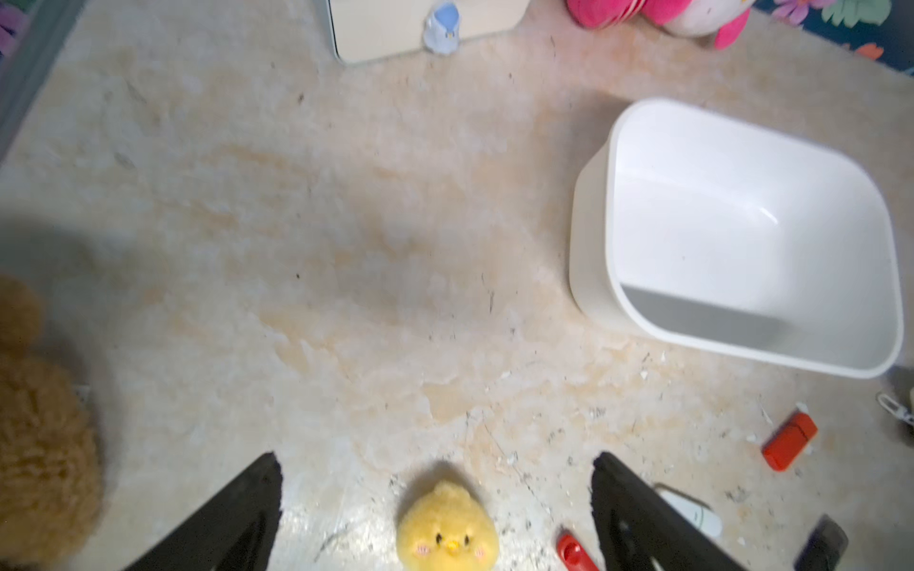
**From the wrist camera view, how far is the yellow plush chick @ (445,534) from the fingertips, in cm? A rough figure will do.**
Approx. 13 cm

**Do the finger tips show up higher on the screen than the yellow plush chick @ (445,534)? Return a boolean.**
True

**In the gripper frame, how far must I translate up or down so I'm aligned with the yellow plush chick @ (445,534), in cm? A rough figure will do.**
12 cm down

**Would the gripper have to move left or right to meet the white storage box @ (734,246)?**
Right

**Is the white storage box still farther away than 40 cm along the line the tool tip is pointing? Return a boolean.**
False

